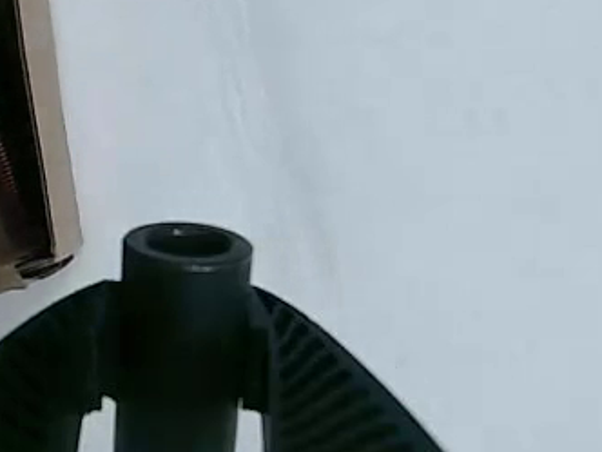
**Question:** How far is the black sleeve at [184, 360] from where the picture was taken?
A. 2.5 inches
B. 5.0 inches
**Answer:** B

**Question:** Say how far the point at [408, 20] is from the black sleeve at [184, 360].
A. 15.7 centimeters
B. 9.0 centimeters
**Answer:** A

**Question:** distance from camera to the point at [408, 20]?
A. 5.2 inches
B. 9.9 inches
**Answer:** B

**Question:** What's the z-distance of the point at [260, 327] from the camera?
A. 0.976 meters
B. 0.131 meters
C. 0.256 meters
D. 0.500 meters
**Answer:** B

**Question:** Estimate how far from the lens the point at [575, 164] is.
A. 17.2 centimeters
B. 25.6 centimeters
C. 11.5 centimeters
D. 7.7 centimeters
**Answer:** B

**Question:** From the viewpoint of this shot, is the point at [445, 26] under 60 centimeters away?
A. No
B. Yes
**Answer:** B

